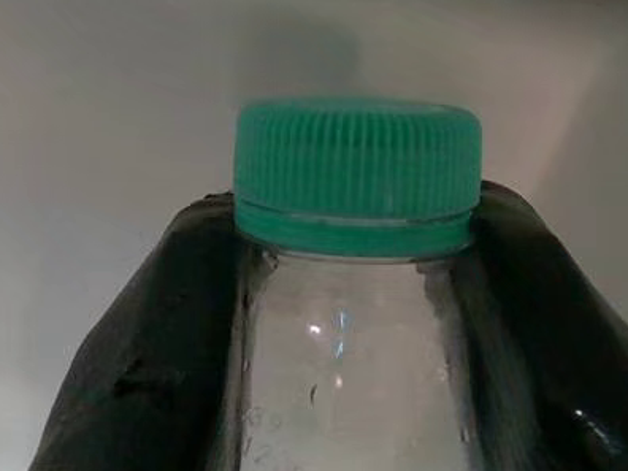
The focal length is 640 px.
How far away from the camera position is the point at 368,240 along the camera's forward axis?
7.5 cm

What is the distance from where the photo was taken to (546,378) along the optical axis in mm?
65

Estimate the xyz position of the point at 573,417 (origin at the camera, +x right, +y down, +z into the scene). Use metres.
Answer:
(0.025, 0.017, 0.063)

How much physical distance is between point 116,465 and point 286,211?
3.2 centimetres

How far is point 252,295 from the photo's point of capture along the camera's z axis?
0.081m

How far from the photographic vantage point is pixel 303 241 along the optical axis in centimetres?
7.6

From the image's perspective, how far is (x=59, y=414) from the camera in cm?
6.4

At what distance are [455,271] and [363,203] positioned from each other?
0.018m

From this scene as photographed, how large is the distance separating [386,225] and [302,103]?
0.017 metres

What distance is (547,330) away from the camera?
0.221 feet

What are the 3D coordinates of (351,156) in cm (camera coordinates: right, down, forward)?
(0.4, -0.9, 7.1)

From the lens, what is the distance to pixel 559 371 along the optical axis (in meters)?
0.065

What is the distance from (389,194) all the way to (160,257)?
0.029 metres

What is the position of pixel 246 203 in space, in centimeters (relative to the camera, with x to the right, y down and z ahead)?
(-0.8, -0.4, 7.9)

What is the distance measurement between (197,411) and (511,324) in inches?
1.35

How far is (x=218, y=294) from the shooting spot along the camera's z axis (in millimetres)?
73

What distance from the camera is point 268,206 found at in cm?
7.6
